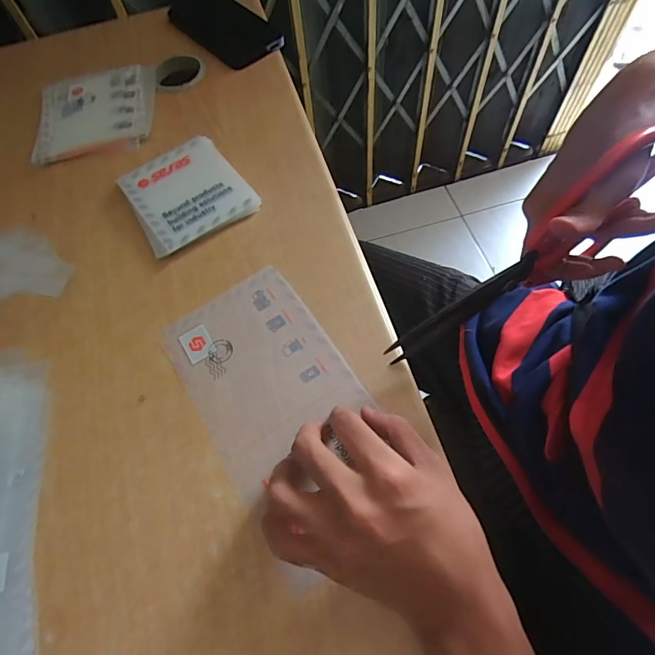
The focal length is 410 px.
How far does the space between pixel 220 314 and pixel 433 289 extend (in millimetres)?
312

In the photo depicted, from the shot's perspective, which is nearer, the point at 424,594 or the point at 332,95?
the point at 424,594

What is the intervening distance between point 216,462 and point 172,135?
1.097 ft

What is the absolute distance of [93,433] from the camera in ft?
0.961

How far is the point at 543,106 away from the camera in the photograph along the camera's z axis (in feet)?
4.092

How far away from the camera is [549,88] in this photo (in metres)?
1.194

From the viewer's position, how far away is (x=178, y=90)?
45.1cm

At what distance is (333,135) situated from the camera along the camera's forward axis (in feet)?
3.549

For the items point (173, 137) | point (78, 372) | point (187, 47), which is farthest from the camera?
point (187, 47)

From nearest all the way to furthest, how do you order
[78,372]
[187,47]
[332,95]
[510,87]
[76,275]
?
[78,372] < [76,275] < [187,47] < [332,95] < [510,87]

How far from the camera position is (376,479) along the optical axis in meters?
0.204

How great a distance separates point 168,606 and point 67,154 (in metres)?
0.414

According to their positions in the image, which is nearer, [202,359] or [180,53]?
[202,359]

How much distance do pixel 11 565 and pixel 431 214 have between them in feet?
4.214

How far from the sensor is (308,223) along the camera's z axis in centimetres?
36.4

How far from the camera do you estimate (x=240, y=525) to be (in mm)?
261

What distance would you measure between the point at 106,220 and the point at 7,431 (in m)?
0.196

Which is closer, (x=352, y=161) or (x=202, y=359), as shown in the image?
(x=202, y=359)

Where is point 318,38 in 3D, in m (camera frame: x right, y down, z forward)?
(-0.020, -0.605, 0.861)

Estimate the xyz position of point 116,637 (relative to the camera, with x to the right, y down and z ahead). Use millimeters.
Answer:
(-124, 182, 241)

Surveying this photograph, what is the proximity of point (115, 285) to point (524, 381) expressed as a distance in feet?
1.270

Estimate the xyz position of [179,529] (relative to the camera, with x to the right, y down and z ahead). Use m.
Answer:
(-0.095, 0.130, 0.264)

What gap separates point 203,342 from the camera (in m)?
0.319
